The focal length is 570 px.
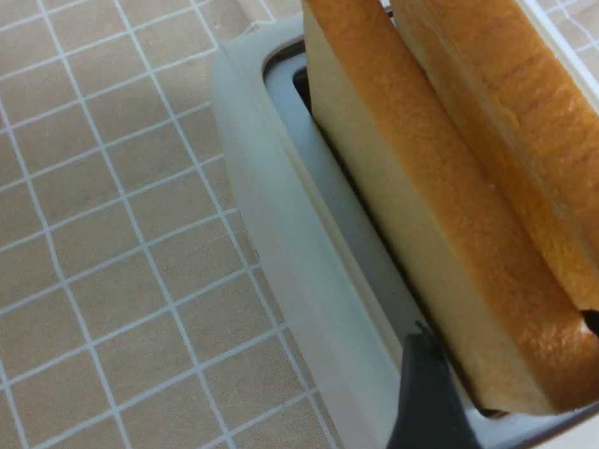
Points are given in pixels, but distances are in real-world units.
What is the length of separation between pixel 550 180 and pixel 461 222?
0.020m

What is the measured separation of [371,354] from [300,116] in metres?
0.084

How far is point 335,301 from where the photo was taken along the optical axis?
0.588 ft

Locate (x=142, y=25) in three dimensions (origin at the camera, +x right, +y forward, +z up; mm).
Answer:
(-111, 419, 142)

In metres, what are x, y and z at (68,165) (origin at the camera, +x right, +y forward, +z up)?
(-0.147, 0.376, 0.038)

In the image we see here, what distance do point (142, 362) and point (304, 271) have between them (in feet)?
0.590

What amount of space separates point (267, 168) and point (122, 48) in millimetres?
265

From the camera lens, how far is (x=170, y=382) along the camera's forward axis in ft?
1.064

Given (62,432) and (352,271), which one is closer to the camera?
(352,271)

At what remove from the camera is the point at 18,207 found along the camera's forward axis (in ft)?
1.199

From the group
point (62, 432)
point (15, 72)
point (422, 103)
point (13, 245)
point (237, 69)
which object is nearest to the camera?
point (422, 103)

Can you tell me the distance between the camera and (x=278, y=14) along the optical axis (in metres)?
0.425

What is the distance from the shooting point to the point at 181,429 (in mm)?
315

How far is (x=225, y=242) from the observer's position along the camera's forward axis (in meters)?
0.353

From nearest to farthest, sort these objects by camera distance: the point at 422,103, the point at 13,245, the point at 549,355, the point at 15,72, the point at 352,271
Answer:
the point at 549,355 → the point at 422,103 → the point at 352,271 → the point at 13,245 → the point at 15,72

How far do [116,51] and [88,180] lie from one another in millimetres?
100

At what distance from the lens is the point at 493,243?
0.387 ft

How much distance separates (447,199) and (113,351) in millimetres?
261

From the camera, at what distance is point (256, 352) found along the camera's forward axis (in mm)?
329

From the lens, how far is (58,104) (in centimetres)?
39.4

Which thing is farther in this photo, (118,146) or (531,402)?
(118,146)

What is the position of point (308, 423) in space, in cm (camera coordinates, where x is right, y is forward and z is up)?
(0.5, 31.4, -10.9)

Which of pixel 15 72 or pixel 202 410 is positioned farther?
pixel 15 72
